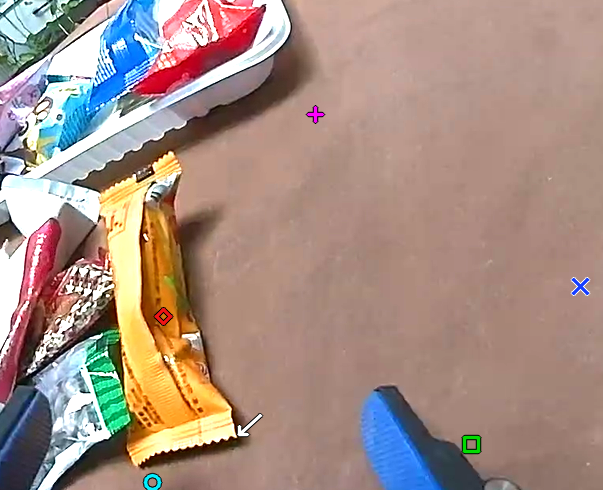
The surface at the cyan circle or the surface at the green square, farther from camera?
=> the surface at the cyan circle
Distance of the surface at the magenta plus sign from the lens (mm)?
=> 216 mm
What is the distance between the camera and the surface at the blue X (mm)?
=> 126 mm
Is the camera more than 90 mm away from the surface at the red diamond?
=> yes
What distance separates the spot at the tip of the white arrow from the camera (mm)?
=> 142 mm
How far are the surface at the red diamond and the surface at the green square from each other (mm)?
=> 104 mm
